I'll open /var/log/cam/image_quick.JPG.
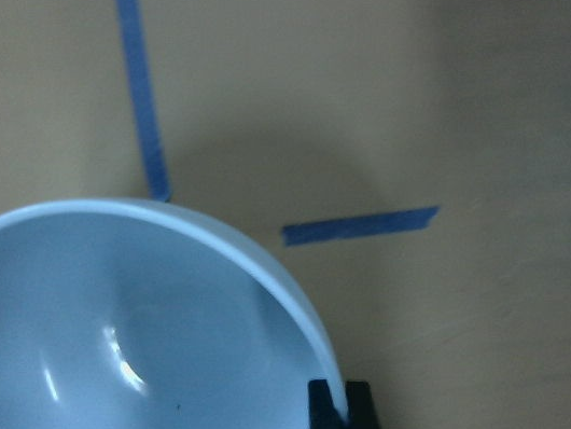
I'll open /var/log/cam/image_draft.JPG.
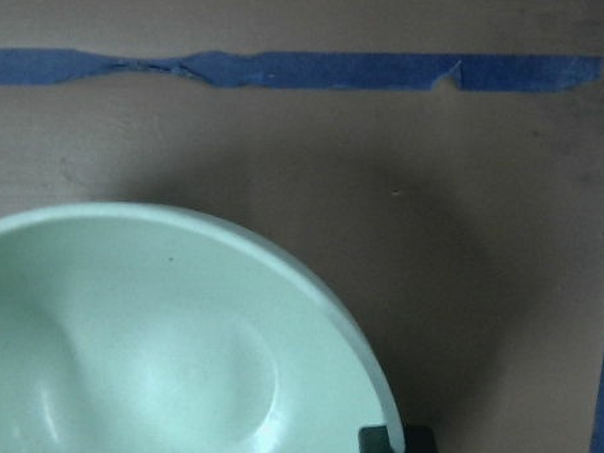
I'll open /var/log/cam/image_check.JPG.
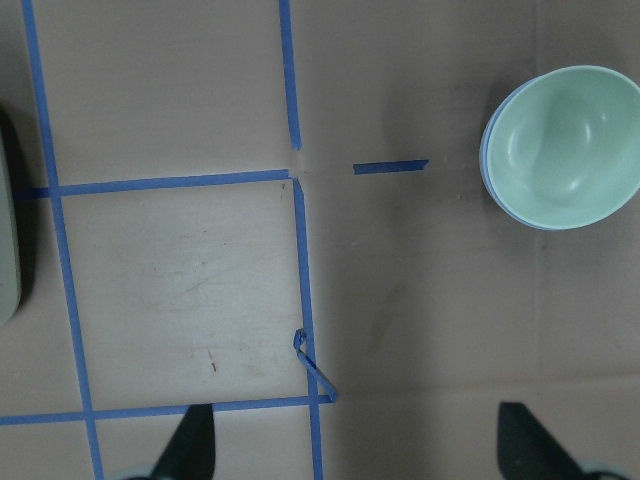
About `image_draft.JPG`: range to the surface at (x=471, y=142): 17 centimetres
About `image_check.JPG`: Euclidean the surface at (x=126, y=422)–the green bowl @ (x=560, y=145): 53 centimetres
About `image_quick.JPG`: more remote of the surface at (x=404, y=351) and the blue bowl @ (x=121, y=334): The surface at (x=404, y=351)
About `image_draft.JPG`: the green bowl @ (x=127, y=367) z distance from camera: 19 centimetres
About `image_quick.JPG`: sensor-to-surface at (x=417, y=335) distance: 24 centimetres
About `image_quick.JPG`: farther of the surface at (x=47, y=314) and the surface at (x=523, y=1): The surface at (x=523, y=1)
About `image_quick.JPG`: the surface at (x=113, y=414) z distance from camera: 19 centimetres
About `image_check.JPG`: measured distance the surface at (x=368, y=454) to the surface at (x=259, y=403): 13 centimetres
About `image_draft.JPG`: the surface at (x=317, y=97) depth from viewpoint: 17 centimetres
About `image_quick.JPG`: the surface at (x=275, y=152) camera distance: 23 centimetres
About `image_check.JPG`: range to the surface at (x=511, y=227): 47 centimetres
